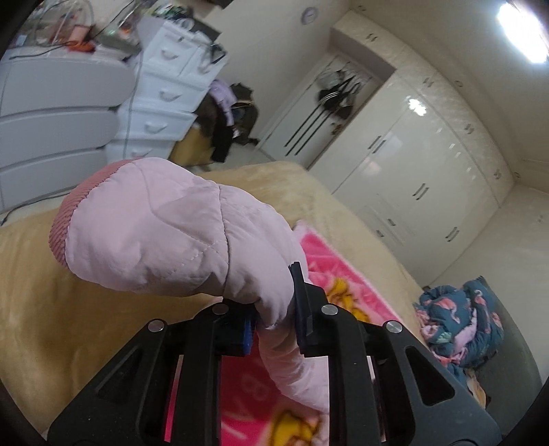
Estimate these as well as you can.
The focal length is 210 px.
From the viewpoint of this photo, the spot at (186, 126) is 1.14m away.
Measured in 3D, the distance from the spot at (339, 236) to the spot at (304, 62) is 2.57m.
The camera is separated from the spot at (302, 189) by 1.08m.
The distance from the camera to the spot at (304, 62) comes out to 2.29m.
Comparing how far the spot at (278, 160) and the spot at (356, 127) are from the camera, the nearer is the spot at (356, 127).
